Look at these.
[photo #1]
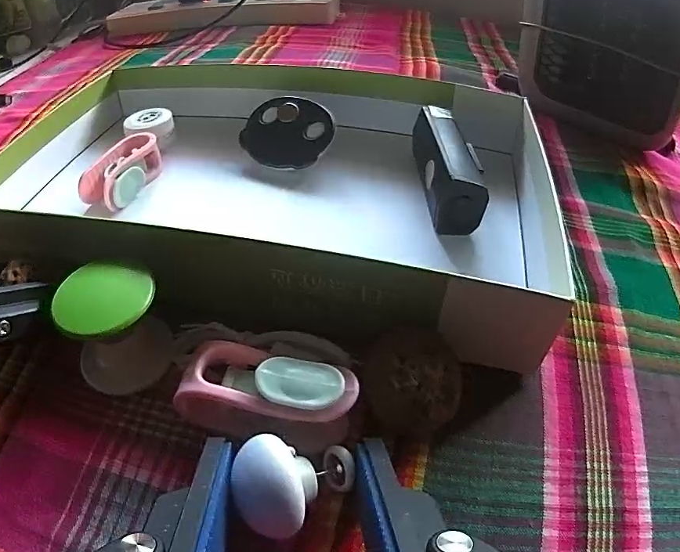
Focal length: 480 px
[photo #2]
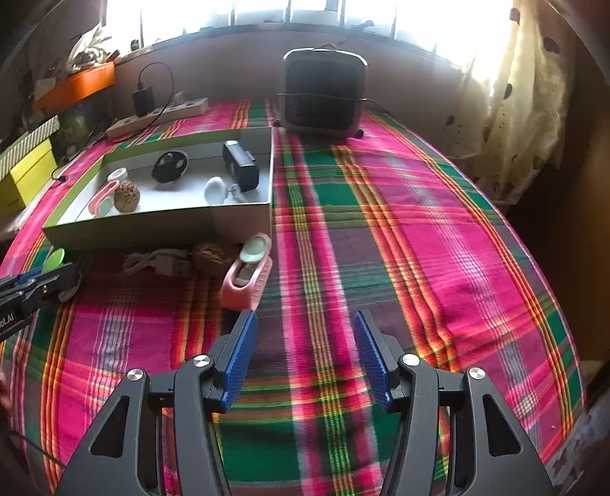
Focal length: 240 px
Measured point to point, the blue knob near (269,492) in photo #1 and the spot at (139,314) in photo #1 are 6 centimetres apart.
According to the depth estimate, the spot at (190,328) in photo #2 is 12 centimetres from the camera.
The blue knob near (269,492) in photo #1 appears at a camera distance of 10 centimetres.
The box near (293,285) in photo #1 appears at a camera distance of 14 centimetres.
